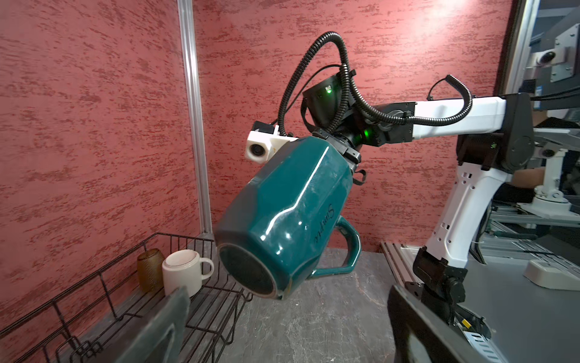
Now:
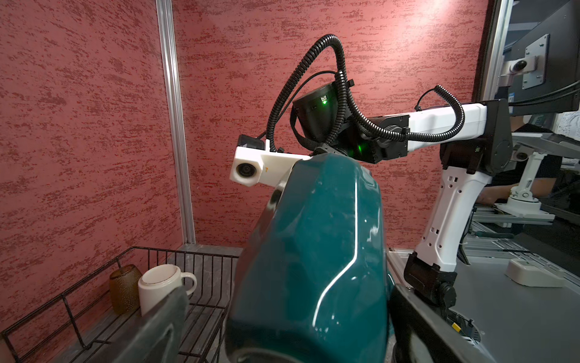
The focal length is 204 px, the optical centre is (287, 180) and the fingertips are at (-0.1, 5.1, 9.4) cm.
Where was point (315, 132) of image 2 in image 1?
[321, 119]
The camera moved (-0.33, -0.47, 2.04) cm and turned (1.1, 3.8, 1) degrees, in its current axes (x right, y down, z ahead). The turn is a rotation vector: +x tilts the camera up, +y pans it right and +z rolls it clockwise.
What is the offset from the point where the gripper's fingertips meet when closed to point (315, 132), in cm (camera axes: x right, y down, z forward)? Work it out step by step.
In image 1: (321, 119)
Lens distortion: small
With the camera's turn undone = (321, 119) rotated by (-1.1, -3.8, -1) degrees = (306, 123)
Shift in x = 306 − 315 = -9 px, too small to triangulate
Depth by eye ≈ 26.7 cm
Right of the camera ≈ 3.6 cm
Down from the camera ≈ -5.9 cm
From the fingertips = (right, down, depth) − fingertips = (3.6, -5.9, 26.7) − (-0.1, 5.1, 9.4) = (3.7, -11.0, 17.3) cm
Would closing now pinch that exact spot? no
